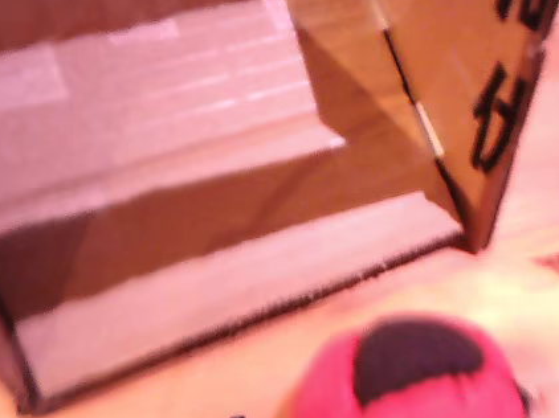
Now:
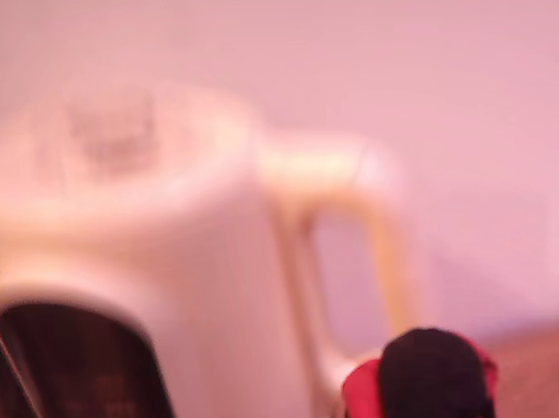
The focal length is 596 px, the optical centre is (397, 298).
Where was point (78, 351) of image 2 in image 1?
out of view
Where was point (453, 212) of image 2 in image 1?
out of view
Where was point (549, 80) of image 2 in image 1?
out of view
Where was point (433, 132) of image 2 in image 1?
out of view
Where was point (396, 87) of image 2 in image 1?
out of view
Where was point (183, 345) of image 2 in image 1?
out of view
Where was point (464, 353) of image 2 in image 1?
moved
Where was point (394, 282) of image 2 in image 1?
out of view
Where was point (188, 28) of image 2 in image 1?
out of view
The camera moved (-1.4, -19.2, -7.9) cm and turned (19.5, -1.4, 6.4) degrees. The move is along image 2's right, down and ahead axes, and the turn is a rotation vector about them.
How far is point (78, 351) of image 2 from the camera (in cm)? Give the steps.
Same point in image 1: out of view, so can't triangulate
Depth ≈ 26.7 cm
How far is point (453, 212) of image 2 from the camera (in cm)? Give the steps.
Same point in image 1: out of view, so can't triangulate
Depth ≈ 46.5 cm
